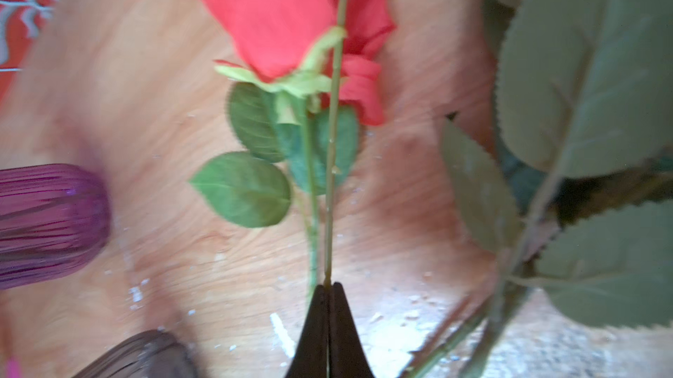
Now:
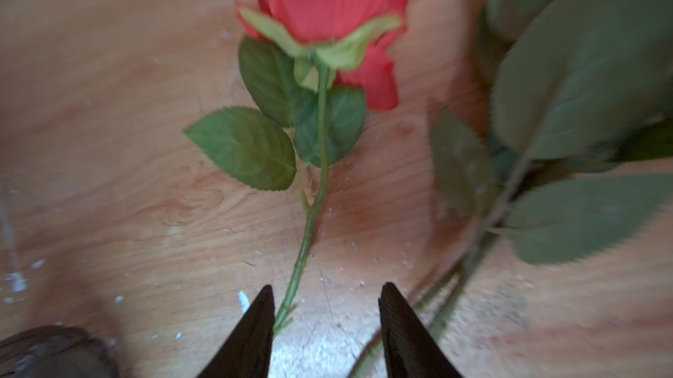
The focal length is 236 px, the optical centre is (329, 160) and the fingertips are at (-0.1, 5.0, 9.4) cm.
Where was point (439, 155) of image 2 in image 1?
[451, 171]
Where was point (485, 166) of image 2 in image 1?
[501, 190]
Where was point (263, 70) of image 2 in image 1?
[250, 112]
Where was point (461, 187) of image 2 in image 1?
[478, 213]
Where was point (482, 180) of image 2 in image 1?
[499, 208]
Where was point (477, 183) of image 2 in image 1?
[495, 212]
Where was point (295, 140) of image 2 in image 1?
[291, 172]
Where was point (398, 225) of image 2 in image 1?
[414, 251]
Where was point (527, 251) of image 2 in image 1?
[574, 310]
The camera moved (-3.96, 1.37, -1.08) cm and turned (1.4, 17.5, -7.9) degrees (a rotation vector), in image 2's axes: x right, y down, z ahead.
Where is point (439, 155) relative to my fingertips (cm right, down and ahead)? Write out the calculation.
Match in image 1: (451, 171)
Lens distortion: small
Corrected for the turn = (451, 171) rotated by (-1.4, -17.5, 7.9) degrees = (368, 186)
Parallax in x = 368 - 439 = -71 px
Pixels from centre = 368 - 329 = 39 px
Depth = (focal length · move right - pixels from centre · move ahead) / parallax = (236 · (-3.96) - 39 · (-1.08)) / (-71) = (-934.56 - (-42.12)) / (-71) = -892.44 / (-71) = 12.6 cm
Right of the camera = (x - centre x) · depth / focal length = (439 - 329) · 12.6 / 236 = 5.9 cm
Down from the camera = (y - centre y) · depth / focal length = (155 - 160) · 12.6 / 236 = -0.3 cm
Offset = (right, down, depth) - fingertips = (5.9, -0.3, 12.6) - (-0.1, 5.0, 9.4) = (6.0, -5.3, 3.2) cm
Would the fingertips close on that exact spot? no
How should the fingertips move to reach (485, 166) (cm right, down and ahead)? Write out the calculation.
Match in image 1: (501, 190)
Lens distortion: small
Corrected for the turn = (501, 190) rotated by (-1.4, -17.5, 7.9) degrees = (404, 207)
Parallax in x = 404 - 485 = -81 px
Pixels from centre = 404 - 329 = 75 px
Depth = (focal length · move right - pixels from centre · move ahead) / parallax = (236 · (-3.96) - 75 · (-1.08)) / (-81) = (-934.56 - (-81)) / (-81) = -853.56 / (-81) = 10.5 cm
Right of the camera = (x - centre x) · depth / focal length = (485 - 329) · 10.5 / 236 = 6.9 cm
Down from the camera = (y - centre y) · depth / focal length = (166 - 160) · 10.5 / 236 = 0.3 cm
Offset = (right, down, depth) - fingertips = (6.9, 0.3, 10.5) - (-0.1, 5.0, 9.4) = (7.0, -4.7, 1.1) cm
Would the fingertips close on that exact spot? no
